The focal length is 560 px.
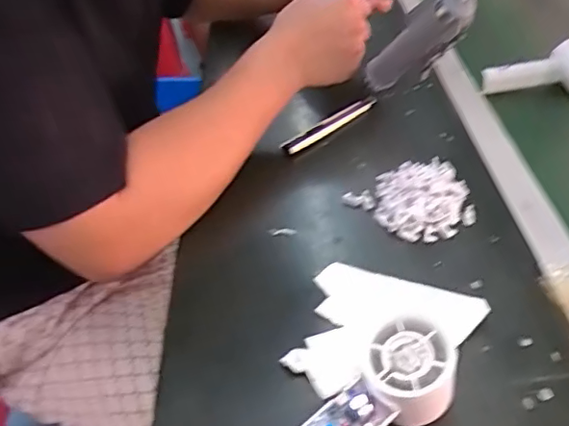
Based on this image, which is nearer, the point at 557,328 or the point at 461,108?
the point at 557,328

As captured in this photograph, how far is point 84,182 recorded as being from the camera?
45.9cm

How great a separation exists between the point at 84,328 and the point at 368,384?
40.5cm

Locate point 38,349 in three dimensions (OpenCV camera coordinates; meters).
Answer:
(-0.256, 0.143, 0.628)

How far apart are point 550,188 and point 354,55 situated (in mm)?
435

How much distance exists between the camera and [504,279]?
0.438m

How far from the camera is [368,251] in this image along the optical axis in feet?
1.560

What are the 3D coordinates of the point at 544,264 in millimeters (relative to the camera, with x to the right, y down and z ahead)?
(217, 44, 446)

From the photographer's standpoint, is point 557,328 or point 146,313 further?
point 146,313

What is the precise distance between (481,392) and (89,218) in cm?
31.1

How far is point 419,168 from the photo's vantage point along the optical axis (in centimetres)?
52.7

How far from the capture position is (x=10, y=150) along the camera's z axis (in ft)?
1.468

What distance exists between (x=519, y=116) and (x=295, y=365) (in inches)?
20.17

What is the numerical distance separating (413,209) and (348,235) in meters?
0.064

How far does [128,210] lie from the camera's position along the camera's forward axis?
0.453 metres

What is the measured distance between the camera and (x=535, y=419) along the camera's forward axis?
13.84 inches

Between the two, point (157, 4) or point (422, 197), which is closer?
point (422, 197)

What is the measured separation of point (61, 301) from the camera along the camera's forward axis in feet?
2.121

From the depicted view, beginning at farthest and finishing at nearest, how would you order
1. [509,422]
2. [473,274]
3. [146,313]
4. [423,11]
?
[146,313]
[423,11]
[473,274]
[509,422]

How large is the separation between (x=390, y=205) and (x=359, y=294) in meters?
0.104

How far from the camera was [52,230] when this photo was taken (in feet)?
1.486

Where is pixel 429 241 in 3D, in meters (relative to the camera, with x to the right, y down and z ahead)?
(0.127, 0.025, 0.477)

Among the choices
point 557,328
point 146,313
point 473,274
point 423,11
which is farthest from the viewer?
point 146,313
